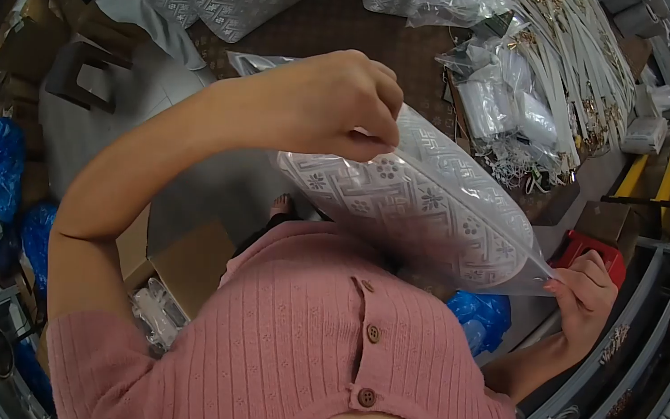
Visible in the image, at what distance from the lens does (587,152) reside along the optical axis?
0.566 metres

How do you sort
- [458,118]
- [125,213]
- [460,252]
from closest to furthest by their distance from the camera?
[125,213], [460,252], [458,118]

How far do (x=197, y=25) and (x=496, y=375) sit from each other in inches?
35.71

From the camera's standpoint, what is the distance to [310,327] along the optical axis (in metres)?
0.160

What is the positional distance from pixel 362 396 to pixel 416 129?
0.213 meters

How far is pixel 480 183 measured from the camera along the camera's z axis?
0.231 metres

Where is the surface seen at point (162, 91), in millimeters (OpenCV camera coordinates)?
(-945, -644, 1177)

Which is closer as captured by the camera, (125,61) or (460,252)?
(460,252)

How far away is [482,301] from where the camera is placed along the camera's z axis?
1.066 meters

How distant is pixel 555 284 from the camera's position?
0.191m

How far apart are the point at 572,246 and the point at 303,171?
1881 millimetres

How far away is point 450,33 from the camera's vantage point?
0.526 m

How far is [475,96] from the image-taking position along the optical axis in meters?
0.519

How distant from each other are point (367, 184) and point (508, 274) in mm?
168

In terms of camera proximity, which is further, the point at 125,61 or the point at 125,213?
the point at 125,61

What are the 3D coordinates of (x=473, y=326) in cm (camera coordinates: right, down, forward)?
(70.9, 60.0, 119.7)

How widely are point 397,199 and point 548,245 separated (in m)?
1.782

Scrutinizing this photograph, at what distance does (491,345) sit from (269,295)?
152.4cm

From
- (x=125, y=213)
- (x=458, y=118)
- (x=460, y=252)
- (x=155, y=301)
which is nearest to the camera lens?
(x=125, y=213)

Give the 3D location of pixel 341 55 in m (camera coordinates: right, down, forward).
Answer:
(0.003, -0.088, 0.139)

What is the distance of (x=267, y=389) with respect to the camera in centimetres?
12.6

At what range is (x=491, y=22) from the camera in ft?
1.458
